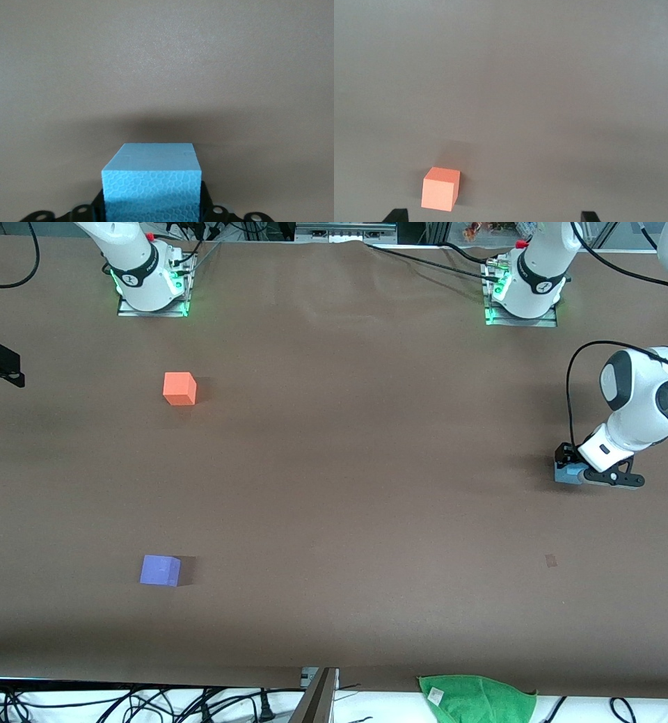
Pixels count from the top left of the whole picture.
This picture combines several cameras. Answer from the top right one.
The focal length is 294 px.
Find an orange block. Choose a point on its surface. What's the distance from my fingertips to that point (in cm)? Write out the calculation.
Where the fingertips would meet: pixel (497, 216), depth: about 16.4 cm
Orange block: pixel (441, 189), depth: about 56.7 cm
Ahead = object depth - fingertip depth = 56.7 - 16.4 = 40.3 cm
Right of the fingertips: about -13.6 cm
Down from the fingertips: about 9.4 cm
Straight-line distance = sqrt(ahead^2 + right^2 + down^2) = sqrt(40.3^2 + (-13.6)^2 + 9.4^2) = 43.6 cm
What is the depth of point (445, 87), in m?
0.58
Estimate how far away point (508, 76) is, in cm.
57.3
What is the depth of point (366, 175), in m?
0.63
